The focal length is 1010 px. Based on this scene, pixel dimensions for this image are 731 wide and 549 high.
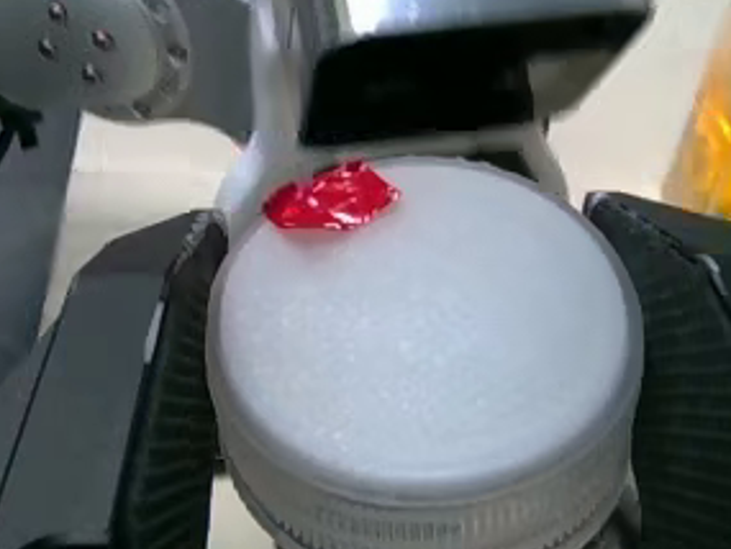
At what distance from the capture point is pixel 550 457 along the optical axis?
78 mm

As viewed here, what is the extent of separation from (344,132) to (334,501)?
0.07 metres

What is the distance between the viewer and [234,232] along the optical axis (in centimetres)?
14.6

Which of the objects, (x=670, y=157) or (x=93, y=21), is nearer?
(x=93, y=21)

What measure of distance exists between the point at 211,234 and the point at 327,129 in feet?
0.14

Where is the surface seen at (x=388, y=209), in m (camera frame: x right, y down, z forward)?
(0.002, -0.006, 0.094)

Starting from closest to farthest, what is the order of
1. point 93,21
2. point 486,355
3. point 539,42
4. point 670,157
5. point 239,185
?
point 486,355 → point 539,42 → point 239,185 → point 93,21 → point 670,157

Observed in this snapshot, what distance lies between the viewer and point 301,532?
0.08 m

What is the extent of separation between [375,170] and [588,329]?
2.6 centimetres

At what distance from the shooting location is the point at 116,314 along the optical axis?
76mm

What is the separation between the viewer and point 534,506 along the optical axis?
0.262 ft

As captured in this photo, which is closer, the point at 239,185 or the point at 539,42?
the point at 539,42

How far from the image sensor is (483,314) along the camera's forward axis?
0.280 feet

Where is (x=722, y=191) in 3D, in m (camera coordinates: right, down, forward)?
(0.130, -0.031, 0.373)

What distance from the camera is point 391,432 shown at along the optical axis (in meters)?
0.08

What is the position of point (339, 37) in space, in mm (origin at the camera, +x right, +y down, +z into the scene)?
(-3, -25, 104)

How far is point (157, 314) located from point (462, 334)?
2.5cm

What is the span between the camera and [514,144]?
0.15m

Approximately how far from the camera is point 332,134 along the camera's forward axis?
132 mm

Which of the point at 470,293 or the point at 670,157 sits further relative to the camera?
the point at 670,157

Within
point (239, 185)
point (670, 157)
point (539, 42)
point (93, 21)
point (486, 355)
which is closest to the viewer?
point (486, 355)
